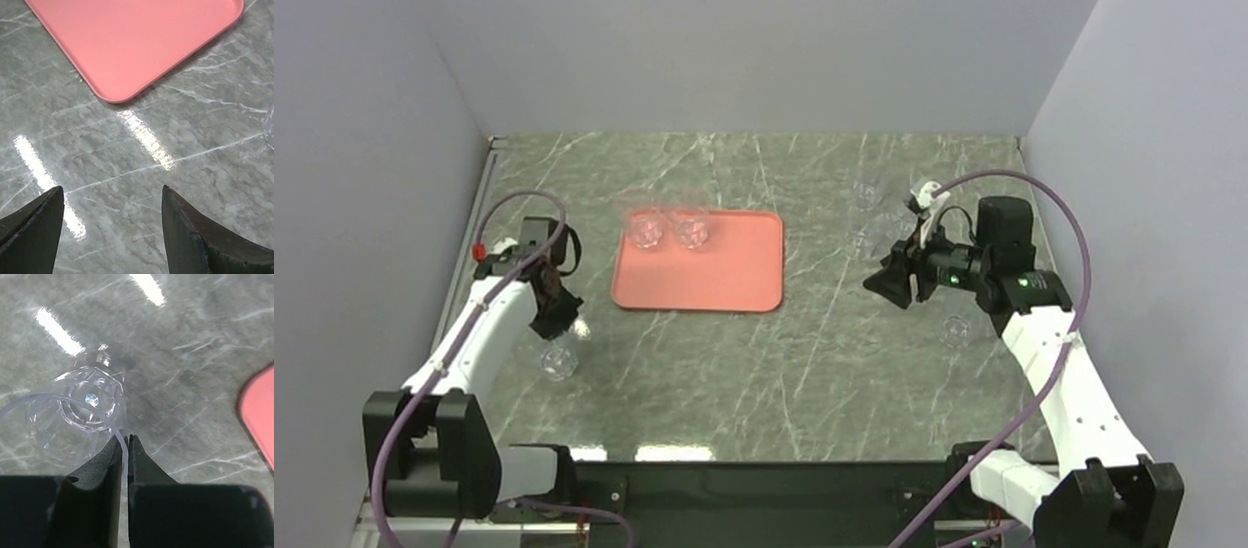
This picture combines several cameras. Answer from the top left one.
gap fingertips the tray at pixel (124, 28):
31.8 centimeters
